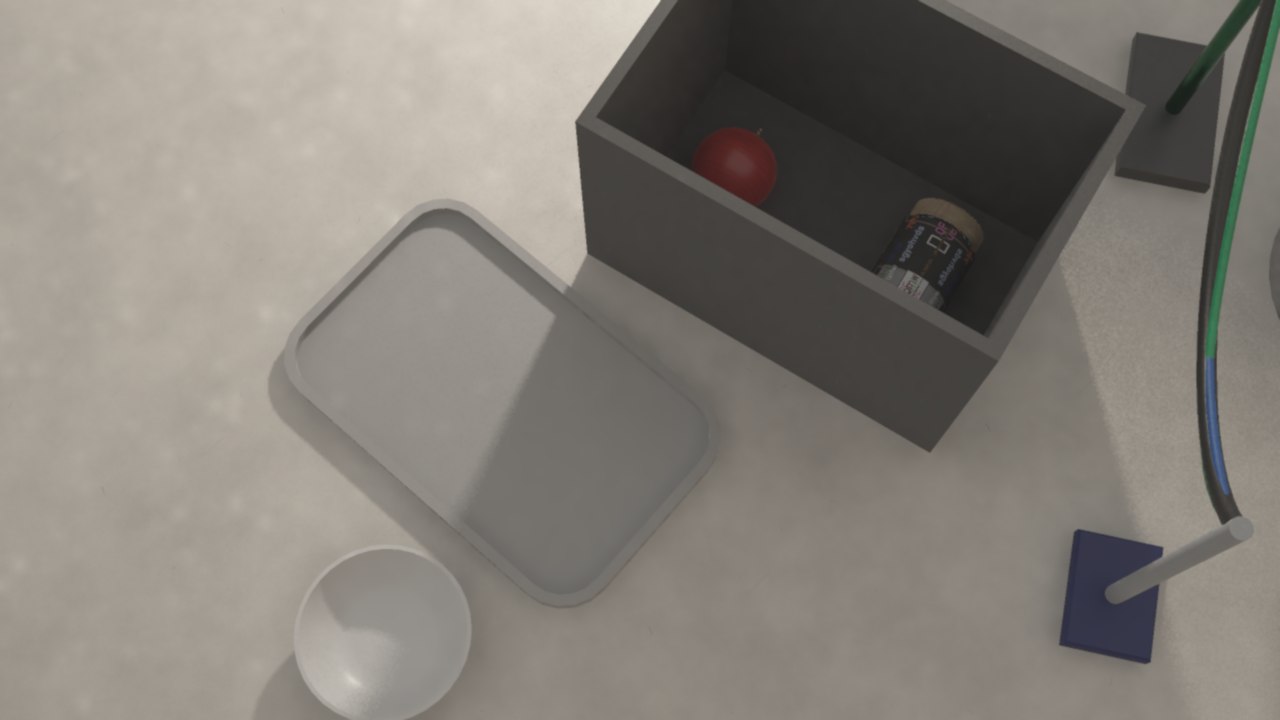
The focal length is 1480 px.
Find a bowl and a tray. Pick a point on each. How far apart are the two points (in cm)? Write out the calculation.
Bowl: pixel (382, 633), depth ≈ 104.5 cm
Tray: pixel (504, 401), depth ≈ 109.9 cm
Difference in the image plane ≈ 18.2 cm
Depth difference = 109.9 - 104.5 = 5.4 cm
Distance = √(difference in the image plane² + depth difference²) = √(18.2² + 5.4²) = 19.0 cm
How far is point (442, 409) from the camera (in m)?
1.10
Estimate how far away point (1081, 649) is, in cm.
104.0
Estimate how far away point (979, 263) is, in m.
1.13
